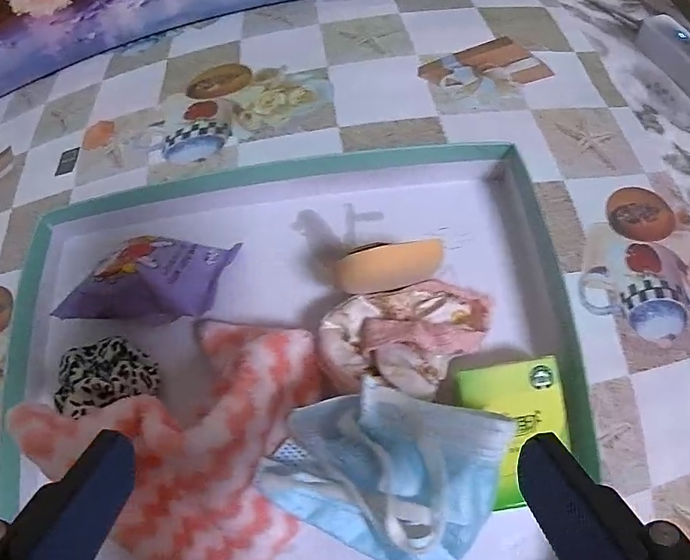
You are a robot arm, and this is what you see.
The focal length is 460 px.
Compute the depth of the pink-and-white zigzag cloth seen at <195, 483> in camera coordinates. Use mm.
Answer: 155mm.
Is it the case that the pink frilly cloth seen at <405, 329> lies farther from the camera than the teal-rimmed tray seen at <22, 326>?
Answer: Nope.
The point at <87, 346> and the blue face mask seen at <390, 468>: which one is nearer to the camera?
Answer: The blue face mask seen at <390, 468>.
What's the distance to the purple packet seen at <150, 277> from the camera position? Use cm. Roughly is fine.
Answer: 21cm.
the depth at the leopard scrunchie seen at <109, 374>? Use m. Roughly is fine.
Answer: 0.20m.
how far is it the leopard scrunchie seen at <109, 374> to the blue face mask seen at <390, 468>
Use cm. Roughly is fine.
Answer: 14cm.
